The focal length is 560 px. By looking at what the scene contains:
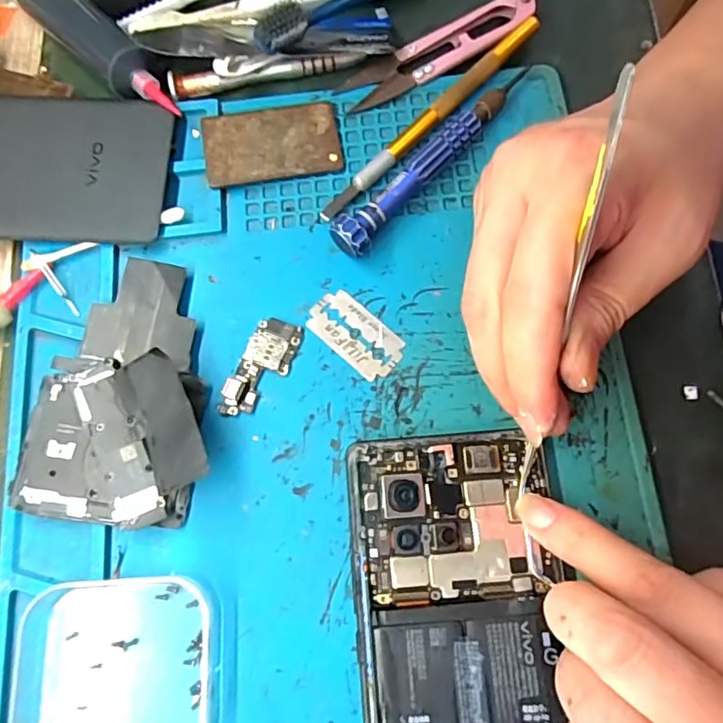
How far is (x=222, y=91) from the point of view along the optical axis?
0.265 metres

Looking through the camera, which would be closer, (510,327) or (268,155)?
(510,327)

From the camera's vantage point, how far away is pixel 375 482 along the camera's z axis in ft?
0.692

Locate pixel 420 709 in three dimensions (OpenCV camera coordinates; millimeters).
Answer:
(20, 117, 188)

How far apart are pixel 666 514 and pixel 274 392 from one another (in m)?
0.156

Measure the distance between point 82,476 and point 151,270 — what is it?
8.7 cm

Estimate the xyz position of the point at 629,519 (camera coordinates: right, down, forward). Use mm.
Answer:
(99, 59, 208)

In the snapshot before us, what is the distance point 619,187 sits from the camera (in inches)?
6.47

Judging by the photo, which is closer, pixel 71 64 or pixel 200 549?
pixel 200 549

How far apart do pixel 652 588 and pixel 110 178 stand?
0.261 metres

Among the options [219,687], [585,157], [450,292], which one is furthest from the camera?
[450,292]

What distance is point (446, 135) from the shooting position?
24.1 cm

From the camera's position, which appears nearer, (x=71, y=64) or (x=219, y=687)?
(x=219, y=687)

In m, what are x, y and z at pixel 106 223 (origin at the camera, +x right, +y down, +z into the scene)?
(-0.111, -0.060, 0.242)

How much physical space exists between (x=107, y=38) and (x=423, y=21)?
0.492 feet

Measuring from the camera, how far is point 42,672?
19.7 centimetres

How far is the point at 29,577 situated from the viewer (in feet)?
0.685

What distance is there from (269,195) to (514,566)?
18.4cm

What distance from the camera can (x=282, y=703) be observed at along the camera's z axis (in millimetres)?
197

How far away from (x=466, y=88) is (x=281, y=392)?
0.160 meters

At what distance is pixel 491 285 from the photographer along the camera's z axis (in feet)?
0.597

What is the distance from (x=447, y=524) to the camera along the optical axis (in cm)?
20.3

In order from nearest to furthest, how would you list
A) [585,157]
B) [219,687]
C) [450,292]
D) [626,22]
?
[585,157] < [219,687] < [450,292] < [626,22]
